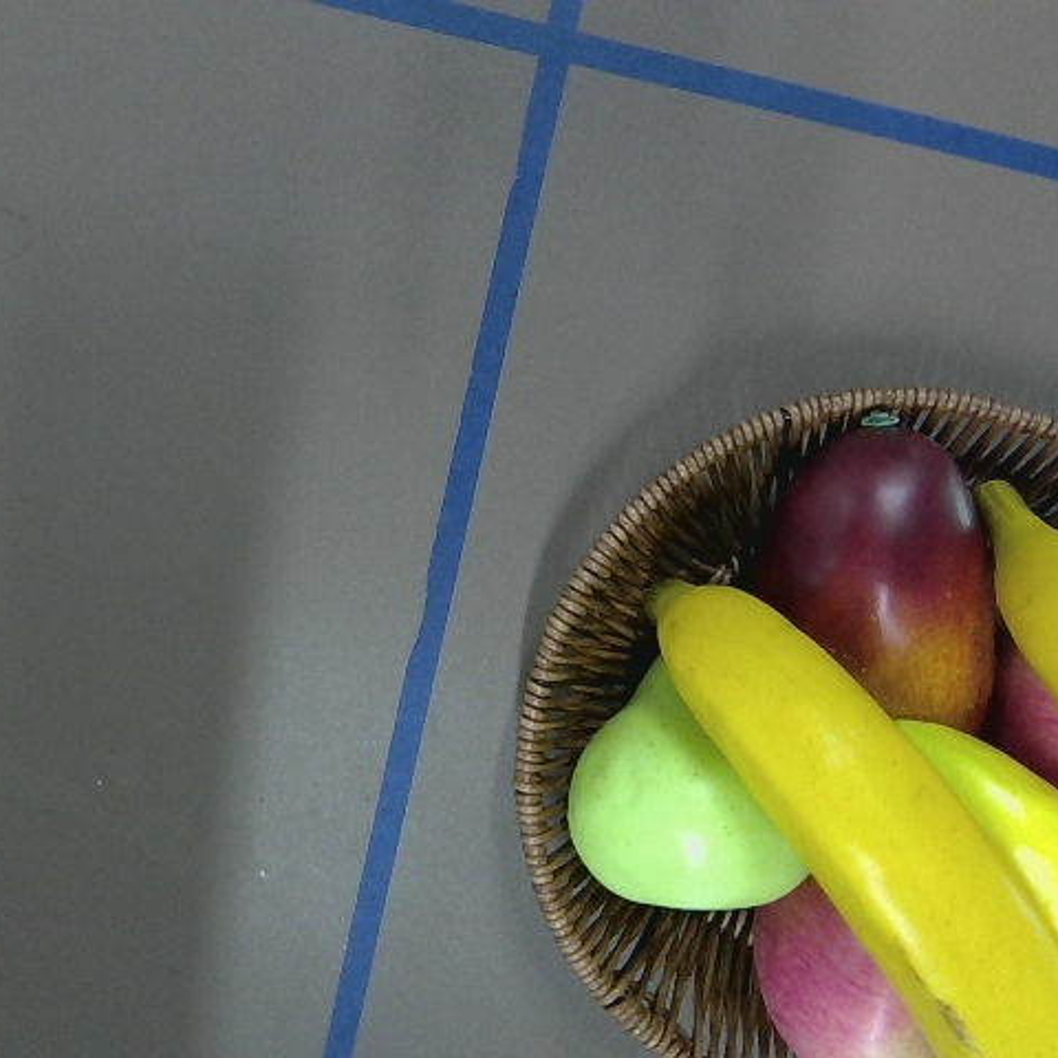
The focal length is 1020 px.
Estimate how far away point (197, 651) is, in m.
0.34
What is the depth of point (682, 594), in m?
0.29
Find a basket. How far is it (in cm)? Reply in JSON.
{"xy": [671, 970], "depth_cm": 32.8}
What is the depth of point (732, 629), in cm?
26.7
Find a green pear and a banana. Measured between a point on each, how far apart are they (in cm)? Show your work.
Green pear: pixel (671, 832), depth ≈ 27.8 cm
Banana: pixel (882, 832), depth ≈ 23.4 cm
Difference across the image ≈ 4.2 cm
Depth difference = 27.8 - 23.4 = 4.4 cm
Straight-line distance = sqrt(difference across the image^2 + depth difference^2) = sqrt(4.2^2 + 4.4^2) = 6.1 cm
